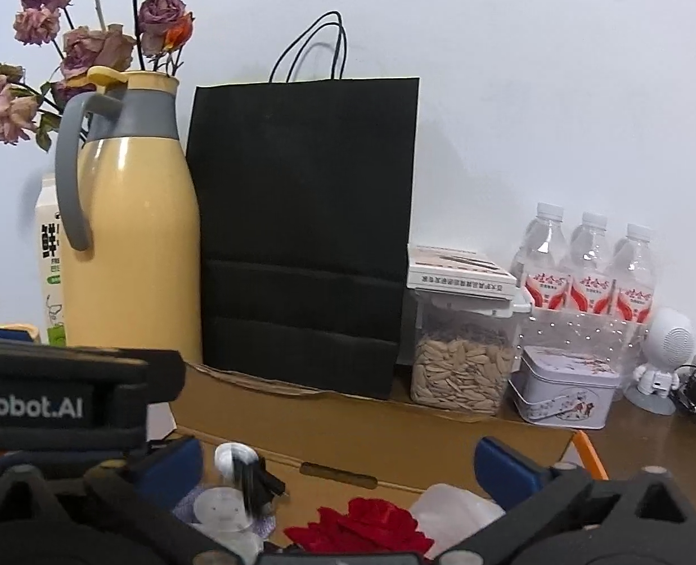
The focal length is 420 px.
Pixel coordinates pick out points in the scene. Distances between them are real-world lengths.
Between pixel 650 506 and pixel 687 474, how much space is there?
0.369 metres

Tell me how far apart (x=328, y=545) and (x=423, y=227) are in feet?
1.405

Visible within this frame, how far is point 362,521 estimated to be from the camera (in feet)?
0.446

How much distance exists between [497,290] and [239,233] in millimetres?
267

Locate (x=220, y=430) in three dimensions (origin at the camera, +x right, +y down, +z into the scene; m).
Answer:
(-0.101, 0.115, 0.304)

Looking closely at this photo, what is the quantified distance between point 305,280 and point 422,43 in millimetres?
339

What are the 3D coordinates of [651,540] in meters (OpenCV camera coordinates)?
(0.052, 0.041, 0.046)

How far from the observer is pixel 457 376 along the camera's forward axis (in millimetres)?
398

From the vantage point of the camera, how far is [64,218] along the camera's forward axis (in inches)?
10.42

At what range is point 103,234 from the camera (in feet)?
0.953

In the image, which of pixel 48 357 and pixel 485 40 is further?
pixel 485 40

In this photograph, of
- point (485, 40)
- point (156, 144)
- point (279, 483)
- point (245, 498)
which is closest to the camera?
point (245, 498)

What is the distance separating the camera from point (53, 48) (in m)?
0.538

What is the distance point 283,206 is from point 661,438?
0.494m

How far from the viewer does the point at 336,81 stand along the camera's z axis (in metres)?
0.391

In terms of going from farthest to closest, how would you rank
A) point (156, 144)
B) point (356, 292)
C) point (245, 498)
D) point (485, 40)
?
point (485, 40)
point (356, 292)
point (156, 144)
point (245, 498)

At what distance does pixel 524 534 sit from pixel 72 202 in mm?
327

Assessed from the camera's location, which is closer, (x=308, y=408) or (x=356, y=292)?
(x=308, y=408)

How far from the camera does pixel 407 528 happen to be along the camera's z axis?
0.136m

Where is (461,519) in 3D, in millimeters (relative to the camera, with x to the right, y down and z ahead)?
(49, 99, 153)

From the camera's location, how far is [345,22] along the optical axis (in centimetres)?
47.7

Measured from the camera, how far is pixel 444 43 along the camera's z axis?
0.463 metres

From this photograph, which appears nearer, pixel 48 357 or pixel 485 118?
pixel 48 357
